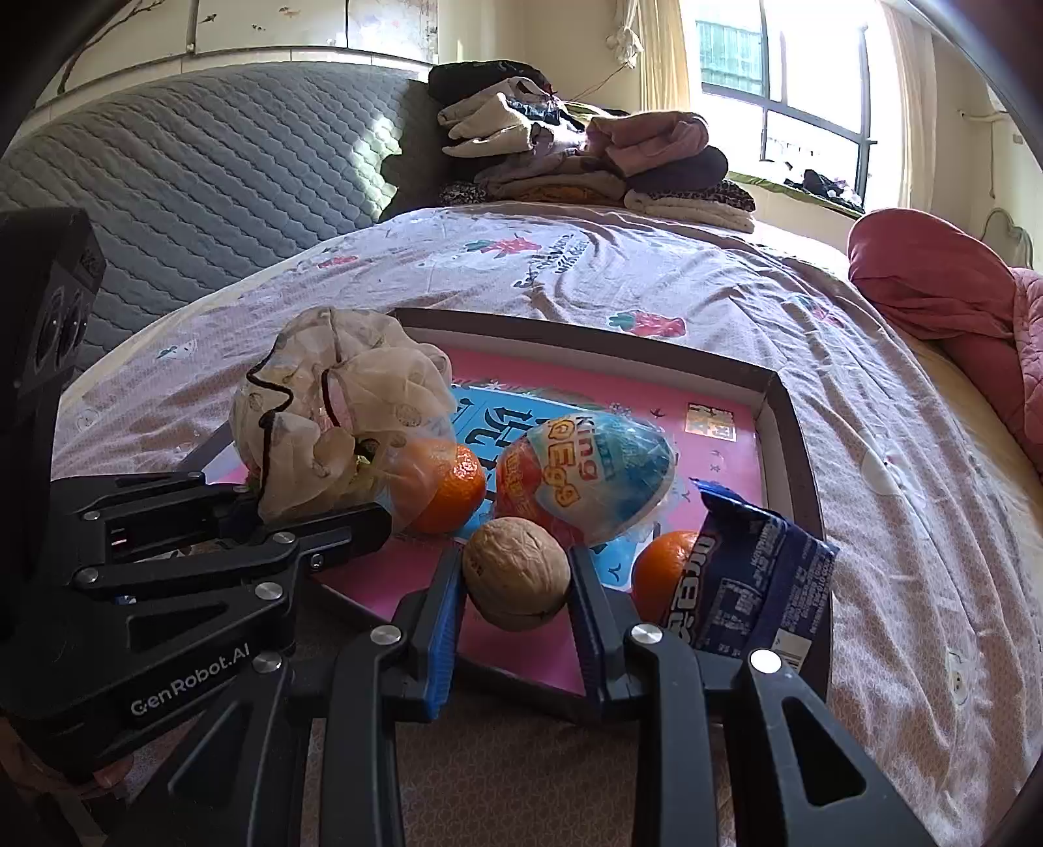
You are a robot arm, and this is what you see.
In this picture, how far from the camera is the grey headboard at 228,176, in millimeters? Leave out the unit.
497
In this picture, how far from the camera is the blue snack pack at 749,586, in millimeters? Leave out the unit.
83
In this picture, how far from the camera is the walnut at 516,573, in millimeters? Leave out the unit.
99
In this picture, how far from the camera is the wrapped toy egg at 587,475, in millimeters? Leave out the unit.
128
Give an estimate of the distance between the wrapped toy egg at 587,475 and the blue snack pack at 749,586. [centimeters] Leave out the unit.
6.2
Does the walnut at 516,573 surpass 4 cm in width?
No
